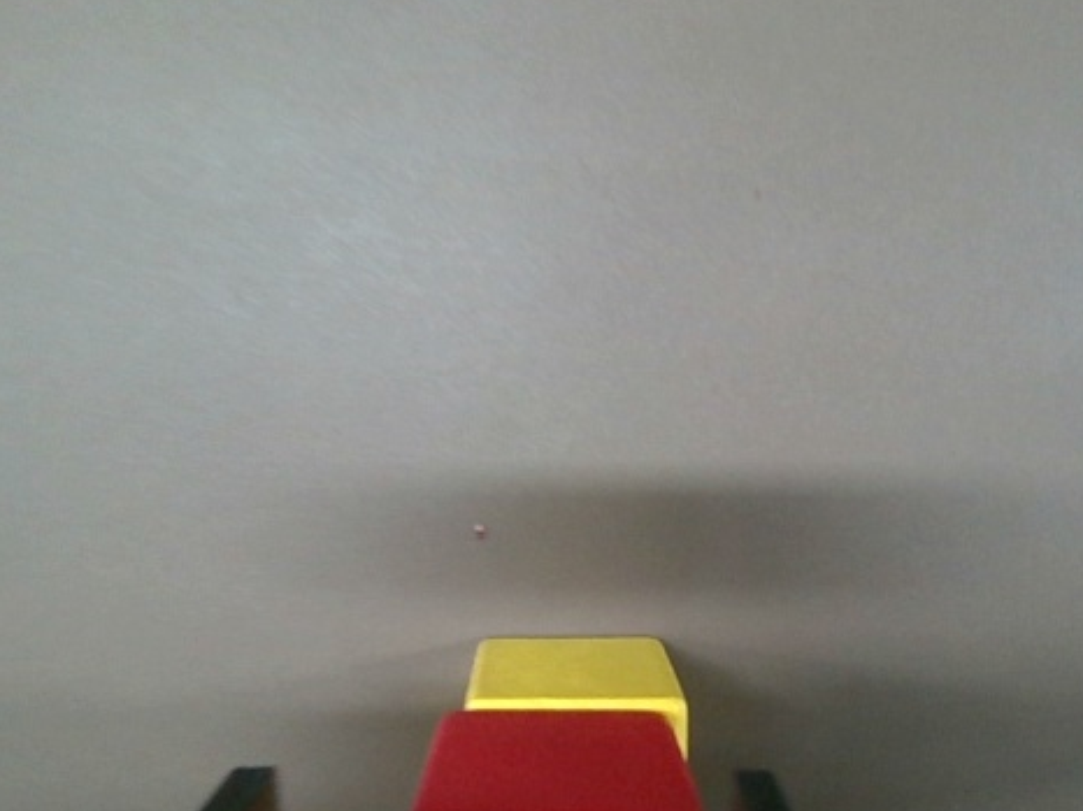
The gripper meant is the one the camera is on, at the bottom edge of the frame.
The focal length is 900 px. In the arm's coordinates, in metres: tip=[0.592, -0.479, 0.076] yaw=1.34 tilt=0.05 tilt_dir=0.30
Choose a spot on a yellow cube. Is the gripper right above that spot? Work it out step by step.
Yellow cube: pixel (524, 672)
Going straight down, the gripper lands at: (503, 801)
Offset right in the image ≈ 0.004 m
Offset up in the image ≈ 0.006 m
Image right, in the arm's axes = (cos(yaw), sin(yaw)) = (cos(1.34), sin(1.34)) = (0.229, 0.973)
Image up, in the arm's axes = (-sin(yaw), cos(yaw)) = (-0.973, 0.229)
Move = offset right * image right + offset up * image up = 0.004 * (0.229, 0.973) + 0.006 * (-0.973, 0.229) = (-0.005, 0.005) m
New position = tip + move = (0.592, -0.479) + (-0.005, 0.005) = (0.587, -0.474) m
Distance to move = sqrt((-0.005)^2 + 0.005^2) = 0.007 m
Lined up (within 0.02 m)? 0.007 < 0.02, so yes
